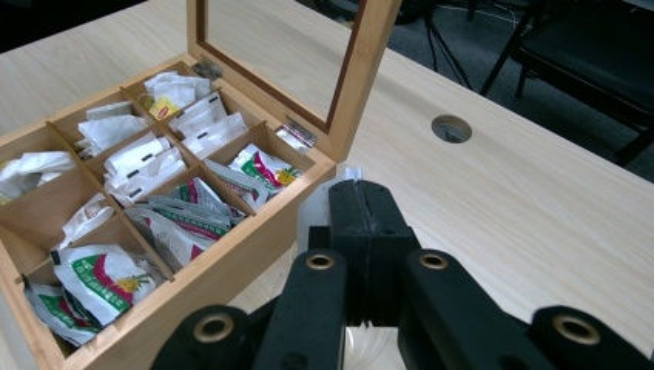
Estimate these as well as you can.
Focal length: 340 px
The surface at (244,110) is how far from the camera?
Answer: 319 mm
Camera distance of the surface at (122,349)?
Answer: 207 mm
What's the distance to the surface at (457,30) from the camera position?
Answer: 1724 mm
